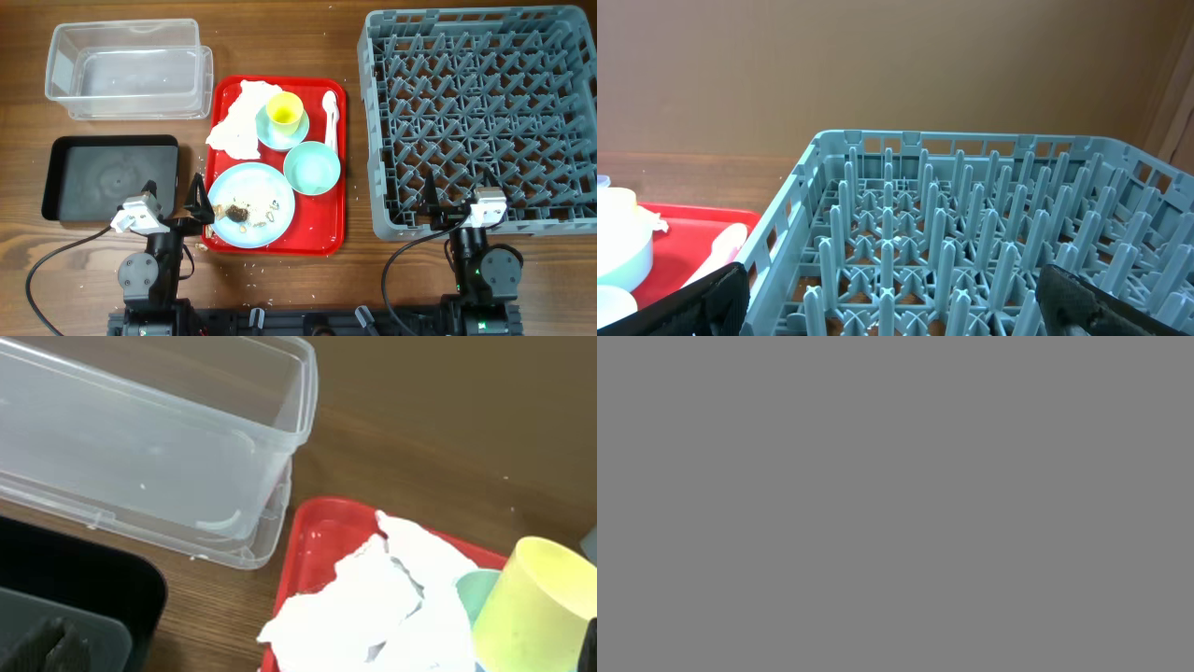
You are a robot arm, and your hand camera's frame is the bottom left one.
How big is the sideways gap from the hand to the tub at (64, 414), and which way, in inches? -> left by 6.2 in
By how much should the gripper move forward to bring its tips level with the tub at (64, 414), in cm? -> approx. 21.0 cm
